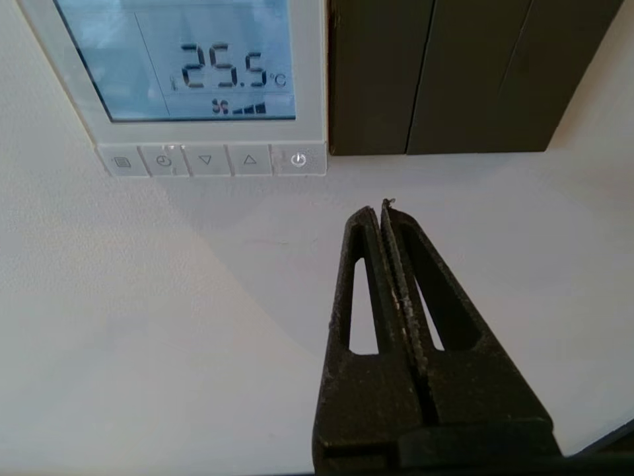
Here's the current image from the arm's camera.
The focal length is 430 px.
The point at [135, 266]: less than 0.3 metres from camera? Answer: yes
In this picture, how far from the camera is the power button at [298, 159]? Answer: around 0.157 metres
Could you figure out which of the panel at [309, 66] and the point at [204, 367] is farther away? Answer: the point at [204, 367]
Which is closer to the camera if you compare the point at [476, 231] and the point at [240, 447]? Answer: the point at [476, 231]
Do you think the point at [310, 260] or the point at [450, 57] is closer to the camera? Answer: the point at [450, 57]
How far does the camera sit from the point at [37, 201]? Answer: around 0.210 metres
